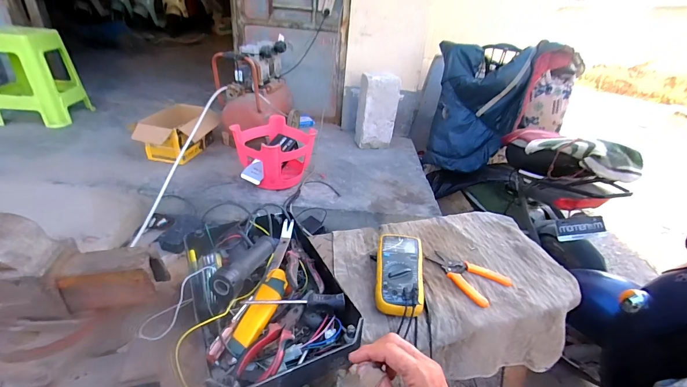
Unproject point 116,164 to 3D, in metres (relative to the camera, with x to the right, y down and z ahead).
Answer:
(-1.093, -0.138, 1.574)

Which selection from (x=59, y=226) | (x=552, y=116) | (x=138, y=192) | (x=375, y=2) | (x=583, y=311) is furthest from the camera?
(x=375, y=2)

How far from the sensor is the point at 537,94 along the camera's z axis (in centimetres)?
170.9

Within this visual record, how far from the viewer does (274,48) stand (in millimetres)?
1801

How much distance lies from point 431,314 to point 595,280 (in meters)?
0.798

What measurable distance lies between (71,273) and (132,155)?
4.640 ft

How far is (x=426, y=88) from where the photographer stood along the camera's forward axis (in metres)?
2.235

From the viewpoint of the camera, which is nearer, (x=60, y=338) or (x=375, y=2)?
(x=60, y=338)

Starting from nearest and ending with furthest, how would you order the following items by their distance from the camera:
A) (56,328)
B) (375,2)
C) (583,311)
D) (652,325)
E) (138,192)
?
(56,328) < (652,325) < (583,311) < (138,192) < (375,2)

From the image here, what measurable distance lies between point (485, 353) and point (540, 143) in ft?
3.388

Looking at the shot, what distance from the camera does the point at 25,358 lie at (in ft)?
1.453

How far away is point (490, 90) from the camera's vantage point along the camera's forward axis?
169.2cm

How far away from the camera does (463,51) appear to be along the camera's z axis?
1.747 meters

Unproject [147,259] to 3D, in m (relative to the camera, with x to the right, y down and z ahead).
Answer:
(-0.295, 0.099, 0.493)

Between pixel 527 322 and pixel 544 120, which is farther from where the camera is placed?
pixel 544 120

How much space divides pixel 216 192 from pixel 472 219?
109.9 centimetres

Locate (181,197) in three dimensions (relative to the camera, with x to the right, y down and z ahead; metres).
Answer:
(-0.704, 0.016, 1.425)

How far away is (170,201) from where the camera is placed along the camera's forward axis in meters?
1.408

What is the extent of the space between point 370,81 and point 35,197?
5.099 ft

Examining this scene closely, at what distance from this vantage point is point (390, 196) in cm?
154.8

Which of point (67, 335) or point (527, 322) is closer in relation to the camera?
point (67, 335)

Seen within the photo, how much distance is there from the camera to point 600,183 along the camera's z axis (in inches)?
51.40

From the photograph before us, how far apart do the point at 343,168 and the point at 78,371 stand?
1.393m
